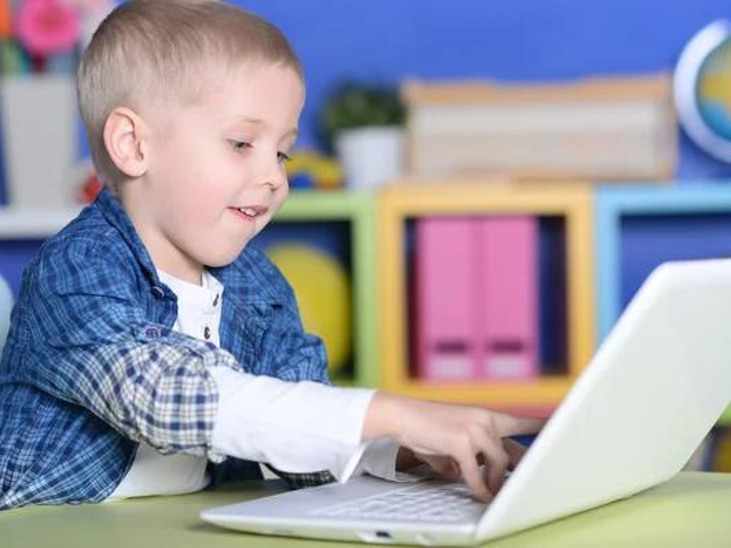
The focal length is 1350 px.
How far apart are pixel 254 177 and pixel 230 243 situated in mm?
74

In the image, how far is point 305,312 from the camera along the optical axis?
2.70 meters

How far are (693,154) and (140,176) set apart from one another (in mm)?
1918

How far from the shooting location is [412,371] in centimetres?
281

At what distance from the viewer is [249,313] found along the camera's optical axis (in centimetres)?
135

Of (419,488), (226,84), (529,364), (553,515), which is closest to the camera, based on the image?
(553,515)

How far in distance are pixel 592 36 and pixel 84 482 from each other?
2.10 metres

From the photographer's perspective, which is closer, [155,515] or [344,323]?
[155,515]

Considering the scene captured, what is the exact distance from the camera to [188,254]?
128cm

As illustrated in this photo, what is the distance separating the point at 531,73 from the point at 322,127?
1.55 ft

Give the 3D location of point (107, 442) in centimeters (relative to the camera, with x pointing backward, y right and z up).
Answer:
(-113, -21, -14)

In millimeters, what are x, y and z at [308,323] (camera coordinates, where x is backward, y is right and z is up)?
(-2701, -114, -99)

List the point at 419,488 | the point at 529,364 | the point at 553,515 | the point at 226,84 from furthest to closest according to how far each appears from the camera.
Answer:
the point at 529,364, the point at 226,84, the point at 419,488, the point at 553,515

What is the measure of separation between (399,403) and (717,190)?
190cm

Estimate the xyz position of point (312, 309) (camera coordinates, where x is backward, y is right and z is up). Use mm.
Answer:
(-2724, -107, -72)

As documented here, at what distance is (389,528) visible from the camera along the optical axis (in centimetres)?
81

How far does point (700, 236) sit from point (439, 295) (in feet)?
2.22

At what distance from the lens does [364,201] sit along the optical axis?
2.66 metres

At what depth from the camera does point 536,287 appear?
3005mm

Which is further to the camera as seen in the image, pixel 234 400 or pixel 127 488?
pixel 127 488

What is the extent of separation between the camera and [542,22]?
296 cm

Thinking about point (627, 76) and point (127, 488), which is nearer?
point (127, 488)

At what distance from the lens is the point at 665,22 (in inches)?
115
